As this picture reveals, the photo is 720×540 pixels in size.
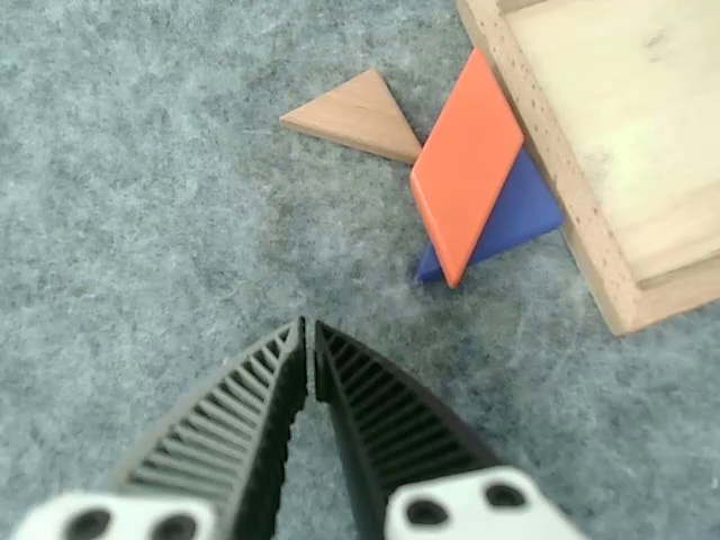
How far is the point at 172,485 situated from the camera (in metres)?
0.078

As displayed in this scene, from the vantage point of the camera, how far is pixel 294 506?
0.131 m

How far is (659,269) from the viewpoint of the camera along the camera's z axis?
0.142m

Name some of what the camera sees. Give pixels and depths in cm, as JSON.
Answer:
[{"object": "wood-coloured triangle", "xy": [357, 113], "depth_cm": 14.3}]

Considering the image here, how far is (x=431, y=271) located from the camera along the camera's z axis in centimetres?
13.3

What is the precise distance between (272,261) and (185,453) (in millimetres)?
65

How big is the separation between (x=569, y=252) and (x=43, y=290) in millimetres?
144

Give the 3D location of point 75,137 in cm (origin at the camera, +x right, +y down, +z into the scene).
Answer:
(-7.8, -3.6, 14.7)

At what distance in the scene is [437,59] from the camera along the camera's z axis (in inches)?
5.96

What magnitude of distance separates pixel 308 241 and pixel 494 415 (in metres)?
0.068

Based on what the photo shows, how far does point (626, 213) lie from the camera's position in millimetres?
143

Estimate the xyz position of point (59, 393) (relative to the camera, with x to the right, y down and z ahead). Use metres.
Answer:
(-0.074, 0.033, 0.132)

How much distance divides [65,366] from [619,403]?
5.78 inches

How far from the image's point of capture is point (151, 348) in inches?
5.33

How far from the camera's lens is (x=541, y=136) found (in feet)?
0.456
